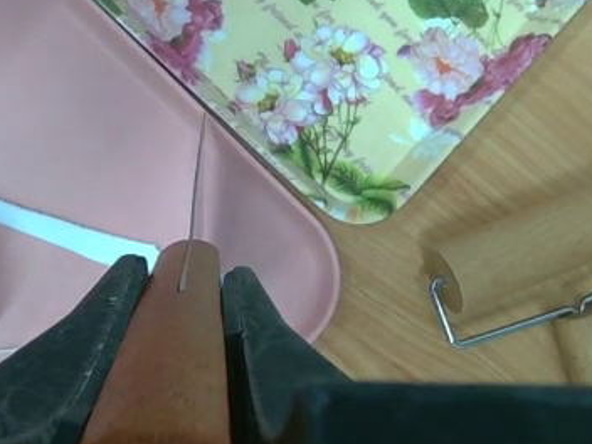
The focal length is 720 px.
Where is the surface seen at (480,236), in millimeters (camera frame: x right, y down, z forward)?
(74, 5, 303)

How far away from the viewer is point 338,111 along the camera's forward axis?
313 millimetres

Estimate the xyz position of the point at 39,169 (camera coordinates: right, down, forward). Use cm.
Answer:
(-10.6, -2.2, 28.8)

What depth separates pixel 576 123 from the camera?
0.34m

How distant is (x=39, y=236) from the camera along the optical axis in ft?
0.94

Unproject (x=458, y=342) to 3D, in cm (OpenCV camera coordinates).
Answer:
(6.8, 5.1, 32.1)

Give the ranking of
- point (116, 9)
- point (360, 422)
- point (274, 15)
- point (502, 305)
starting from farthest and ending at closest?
point (502, 305) > point (274, 15) > point (116, 9) > point (360, 422)

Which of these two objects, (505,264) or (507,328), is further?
(507,328)

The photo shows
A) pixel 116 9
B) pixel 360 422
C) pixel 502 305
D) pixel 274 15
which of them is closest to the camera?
pixel 360 422

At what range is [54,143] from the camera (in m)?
0.29

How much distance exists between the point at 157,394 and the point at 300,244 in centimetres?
21.8

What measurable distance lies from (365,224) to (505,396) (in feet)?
0.90

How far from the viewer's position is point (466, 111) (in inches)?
12.39

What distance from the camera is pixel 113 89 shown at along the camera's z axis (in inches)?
11.58

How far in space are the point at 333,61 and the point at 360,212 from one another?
67mm

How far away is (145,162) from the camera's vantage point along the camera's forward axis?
0.30 m

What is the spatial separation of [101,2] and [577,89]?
21.4 cm

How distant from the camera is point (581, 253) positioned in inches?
12.07

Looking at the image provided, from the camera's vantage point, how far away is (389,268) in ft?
1.05

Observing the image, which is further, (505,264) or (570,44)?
(570,44)

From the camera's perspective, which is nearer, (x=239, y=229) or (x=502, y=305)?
(x=239, y=229)

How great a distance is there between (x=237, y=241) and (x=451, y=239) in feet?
0.29

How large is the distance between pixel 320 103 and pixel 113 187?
0.10 metres
